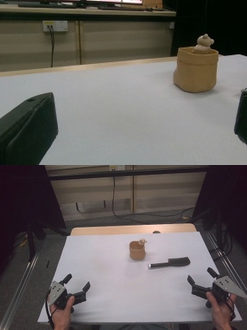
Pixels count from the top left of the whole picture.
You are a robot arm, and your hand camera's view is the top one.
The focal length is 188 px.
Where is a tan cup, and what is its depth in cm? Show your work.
Location: (195, 69)
Opposite edges: (177, 68), (216, 71)
Span in the image = sqrt((216 - 177)**2 + (71 - 68)**2) = 39 px
Physical span ~ 7.5 cm
Depth = focal length * physical span / span in the image = 188 * 7.5 / 39 = 36.2 cm
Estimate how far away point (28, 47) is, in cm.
134.5
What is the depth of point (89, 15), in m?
1.358
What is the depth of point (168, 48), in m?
1.831
